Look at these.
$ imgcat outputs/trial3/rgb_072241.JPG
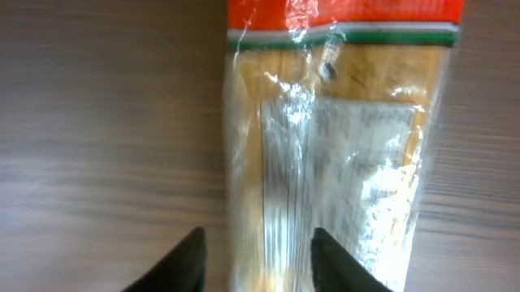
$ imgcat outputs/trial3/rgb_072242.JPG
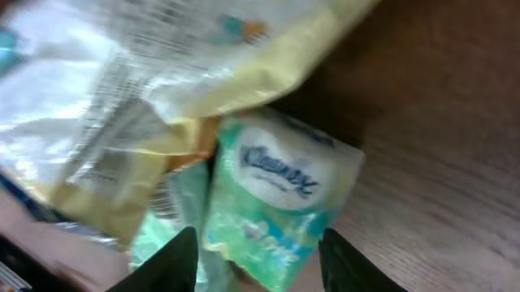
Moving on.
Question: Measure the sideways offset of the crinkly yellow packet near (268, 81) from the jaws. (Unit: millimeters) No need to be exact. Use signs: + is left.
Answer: -4

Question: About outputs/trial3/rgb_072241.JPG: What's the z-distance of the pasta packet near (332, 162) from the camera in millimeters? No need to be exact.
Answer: 125

